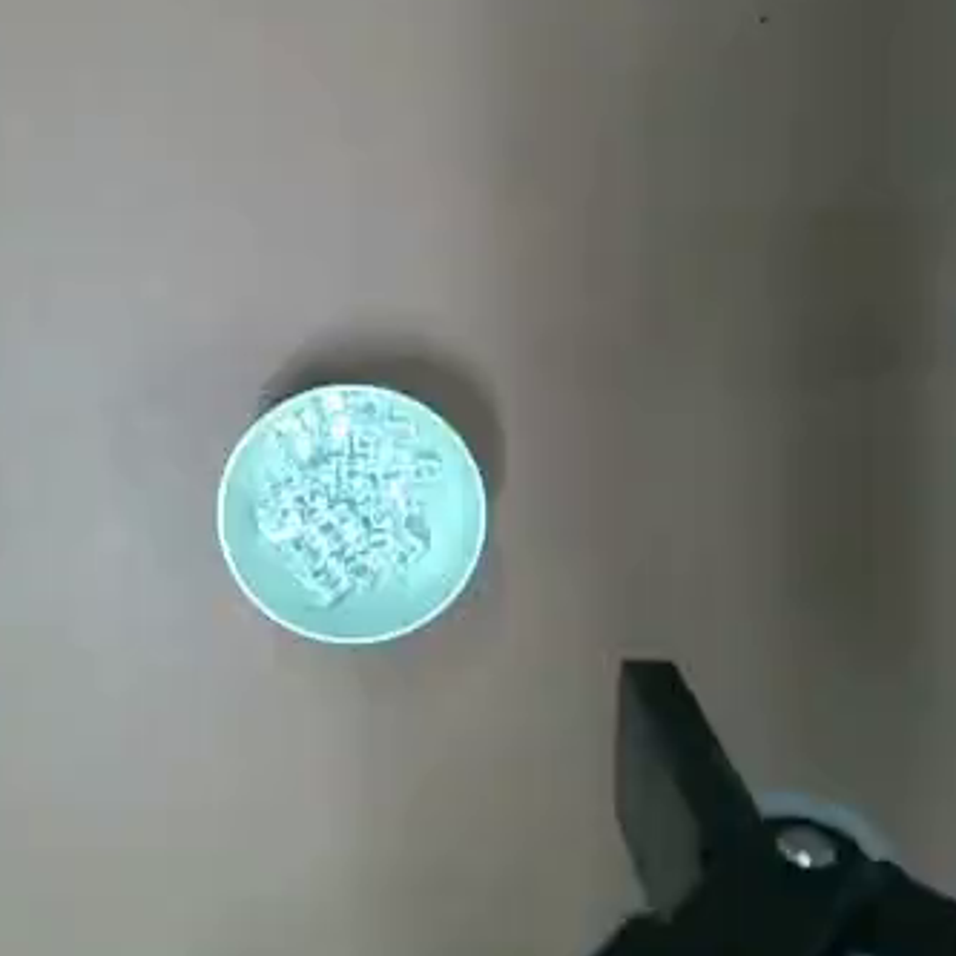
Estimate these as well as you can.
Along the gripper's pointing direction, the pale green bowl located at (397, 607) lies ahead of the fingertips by 16.2 inches.
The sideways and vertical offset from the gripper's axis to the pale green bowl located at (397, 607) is 0.9 inches to the right and 6.1 inches down.
